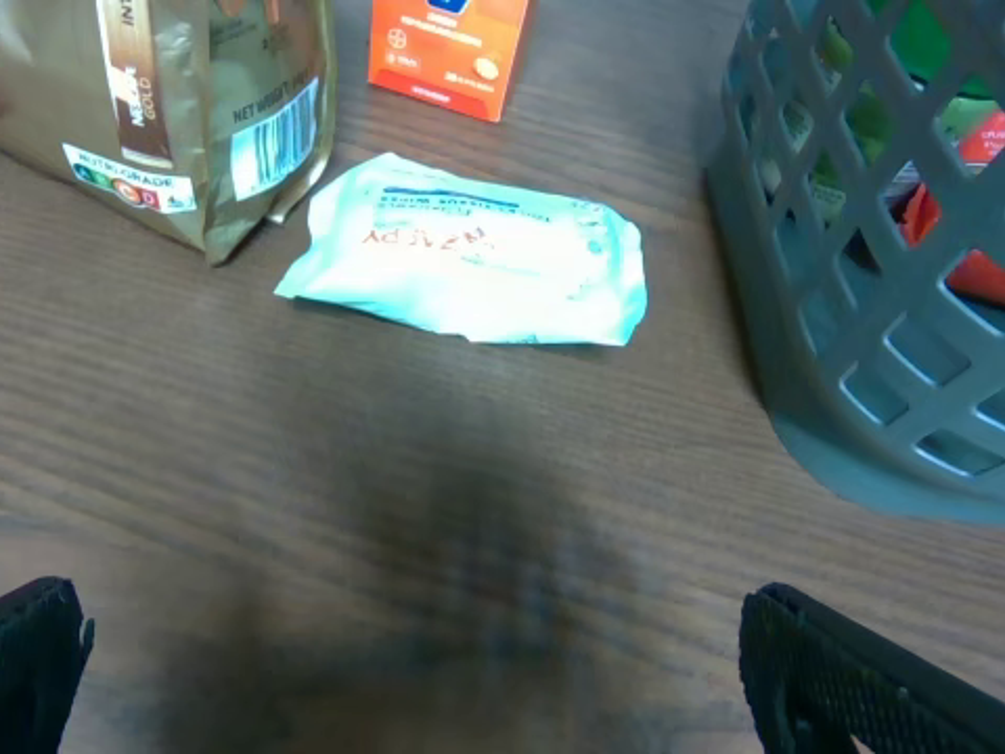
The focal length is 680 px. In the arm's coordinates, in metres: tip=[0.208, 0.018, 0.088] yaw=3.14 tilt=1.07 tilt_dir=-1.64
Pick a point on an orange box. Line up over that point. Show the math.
Orange box: pixel (440, 40)
Spot straight below the gripper: (363, 725)
Gap right in the picture ≈ 0.021 m
Gap up in the picture ≈ 0.270 m
Picture right, in the arm's axes = (cos(yaw), sin(yaw)) = (cos(3.14), sin(3.14)) = (-1.000, 0.002)
Picture up, in the arm's axes = (-sin(yaw), cos(yaw)) = (-0.002, -1.000)
Move = gap right × picture right + gap up × picture up = 0.021 × (-1.000, 0.002) + 0.270 × (-0.002, -1.000) = (-0.022, -0.270) m
Goal = tip + move = (0.208, 0.018) + (-0.022, -0.270) = (0.186, -0.252) m
Distance to move = √((-0.022)² + (-0.270)²) = 0.271 m
Lined up before moving (within 0.02 m)? 0.271 ≥ 0.02, so no
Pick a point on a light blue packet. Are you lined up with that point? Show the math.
Light blue packet: pixel (493, 262)
Spot straight below the gripper: (363, 725)
Gap right in the picture ≈ 0.037 m
Gap up in the picture ≈ 0.141 m
Picture right, in the arm's axes = (cos(yaw), sin(yaw)) = (cos(3.14), sin(3.14)) = (-1.000, 0.002)
Picture up, in the arm's axes = (-sin(yaw), cos(yaw)) = (-0.002, -1.000)
Move = gap right × picture right + gap up × picture up = 0.037 × (-1.000, 0.002) + 0.141 × (-0.002, -1.000) = (-0.037, -0.141) m
Goal = tip + move = (0.208, 0.018) + (-0.037, -0.141) = (0.171, -0.123) m
Distance to move = √((-0.037)² + (-0.141)²) = 0.146 m
Lined up (within 0.02 m)? 0.146 ≥ 0.02, so no
